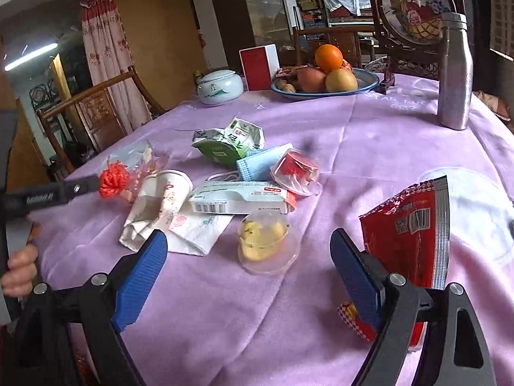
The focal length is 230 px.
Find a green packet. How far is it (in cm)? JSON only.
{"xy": [228, 145], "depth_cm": 30.1}
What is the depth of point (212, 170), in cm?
33.9
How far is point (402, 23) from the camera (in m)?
0.40
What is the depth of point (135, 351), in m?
0.12
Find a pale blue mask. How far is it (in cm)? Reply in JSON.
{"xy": [253, 167], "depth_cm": 27.7}
